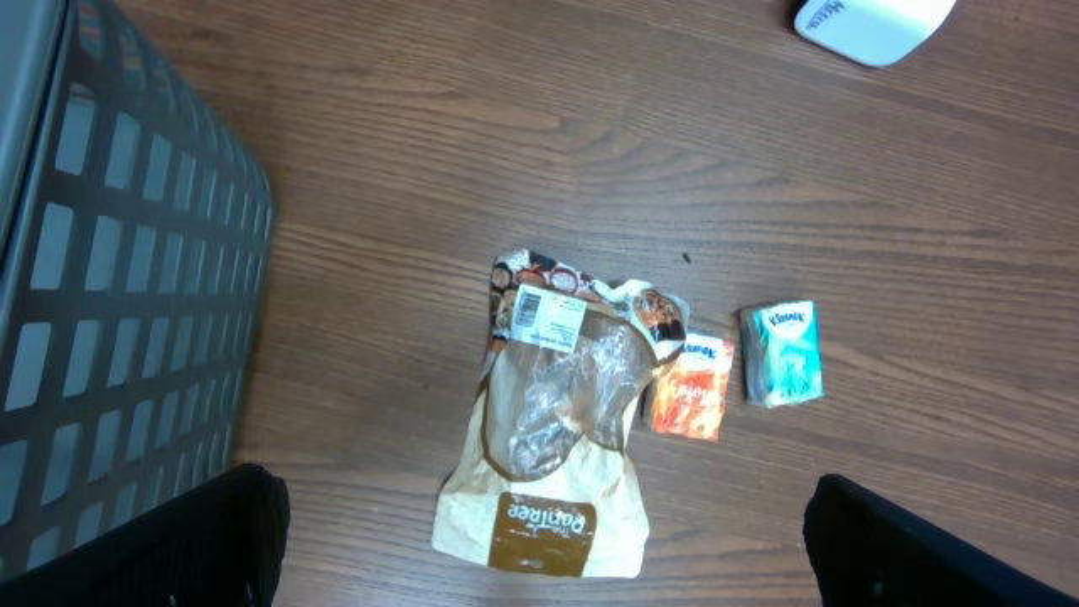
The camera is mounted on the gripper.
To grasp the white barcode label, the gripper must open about 0.048 metres.
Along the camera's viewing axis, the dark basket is 0.196 metres out.
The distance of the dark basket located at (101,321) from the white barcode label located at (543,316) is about 0.242 metres.
